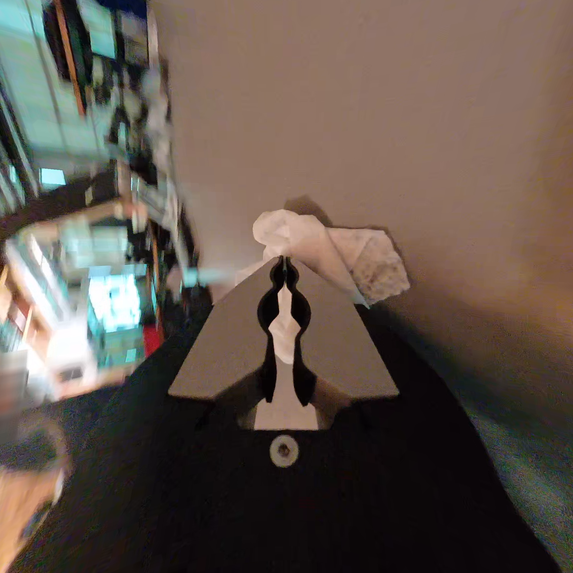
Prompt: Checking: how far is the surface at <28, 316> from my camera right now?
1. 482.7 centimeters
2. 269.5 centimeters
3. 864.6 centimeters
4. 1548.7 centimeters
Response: 1. 482.7 centimeters

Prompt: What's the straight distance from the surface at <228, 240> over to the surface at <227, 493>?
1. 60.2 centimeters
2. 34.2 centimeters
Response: 2. 34.2 centimeters

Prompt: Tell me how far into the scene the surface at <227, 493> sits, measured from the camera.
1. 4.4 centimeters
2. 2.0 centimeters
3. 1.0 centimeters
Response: 1. 4.4 centimeters

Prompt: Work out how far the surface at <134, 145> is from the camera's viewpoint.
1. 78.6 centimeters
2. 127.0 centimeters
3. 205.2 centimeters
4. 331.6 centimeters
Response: 1. 78.6 centimeters

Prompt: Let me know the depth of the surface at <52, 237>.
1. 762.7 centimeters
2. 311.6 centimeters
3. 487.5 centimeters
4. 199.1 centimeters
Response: 3. 487.5 centimeters

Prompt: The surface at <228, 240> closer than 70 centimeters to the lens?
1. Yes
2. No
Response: 1. Yes

